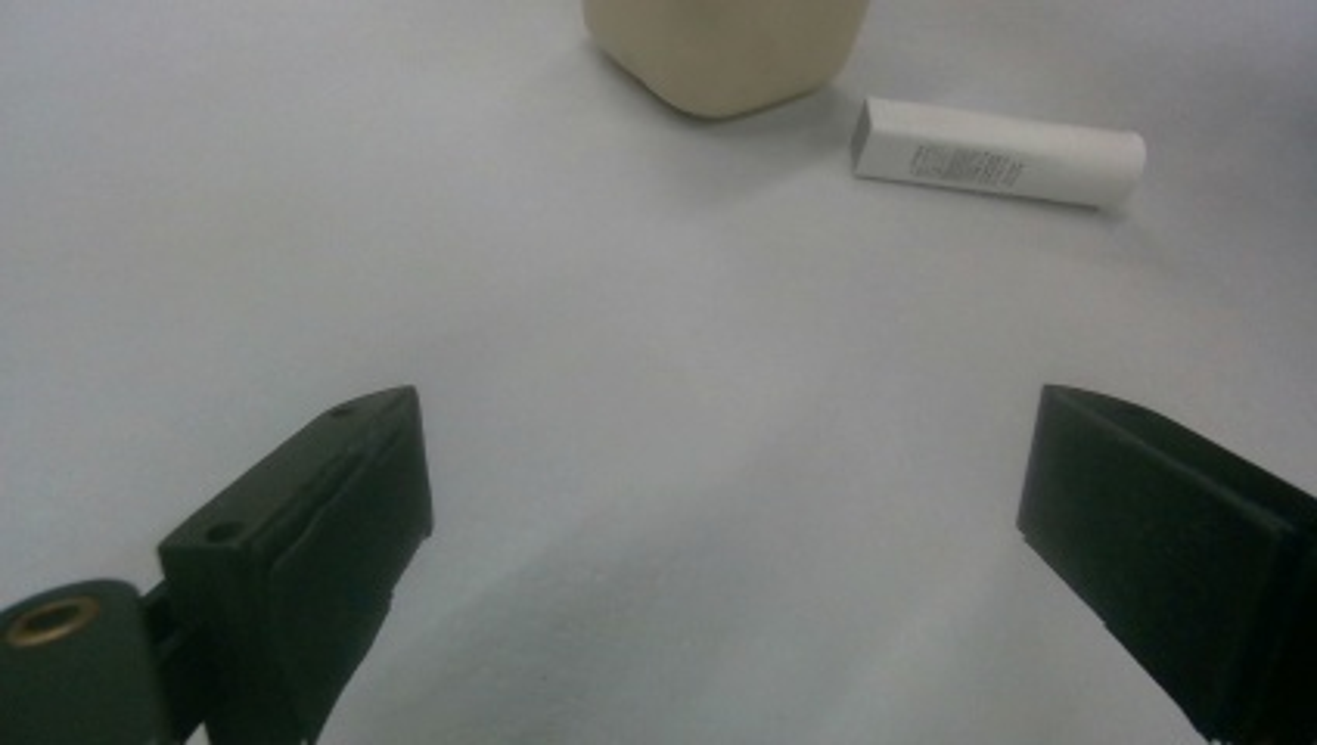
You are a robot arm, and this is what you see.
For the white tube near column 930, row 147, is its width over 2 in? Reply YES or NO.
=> NO.
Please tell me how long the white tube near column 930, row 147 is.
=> 3.6 in.
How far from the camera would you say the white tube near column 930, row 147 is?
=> 8.4 in.
